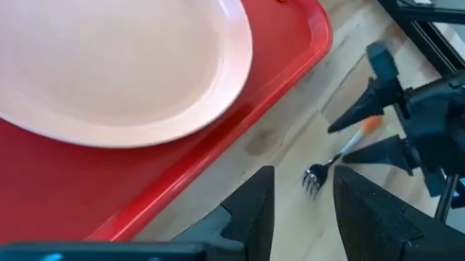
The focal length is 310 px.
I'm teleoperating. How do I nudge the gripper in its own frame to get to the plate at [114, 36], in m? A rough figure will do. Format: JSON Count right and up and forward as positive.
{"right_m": -0.17, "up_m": 0.04, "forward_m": 0.20}
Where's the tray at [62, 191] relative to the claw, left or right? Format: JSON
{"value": "left"}
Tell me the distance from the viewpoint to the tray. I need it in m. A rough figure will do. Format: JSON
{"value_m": 0.23}
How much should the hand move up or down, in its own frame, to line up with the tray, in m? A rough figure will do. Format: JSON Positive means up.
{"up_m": -0.07}
